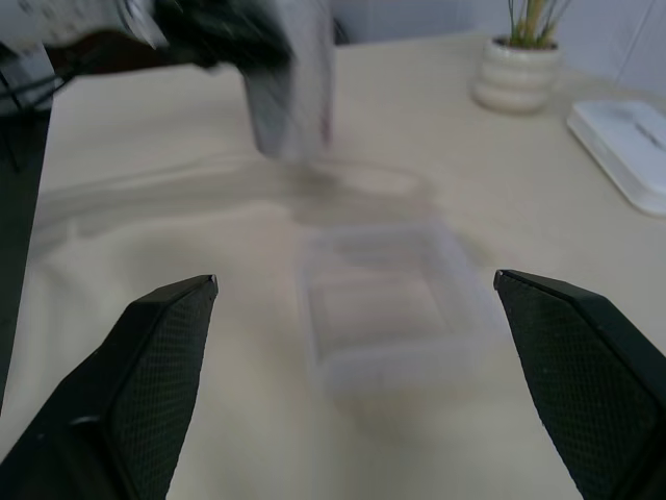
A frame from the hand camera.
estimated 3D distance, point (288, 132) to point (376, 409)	163 mm.
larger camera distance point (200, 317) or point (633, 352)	Point (200, 317).
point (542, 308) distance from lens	82 mm.
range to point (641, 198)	340 mm.
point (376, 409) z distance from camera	205 mm.
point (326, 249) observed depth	302 mm.
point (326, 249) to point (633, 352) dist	245 mm.
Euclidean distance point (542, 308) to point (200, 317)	72 mm.
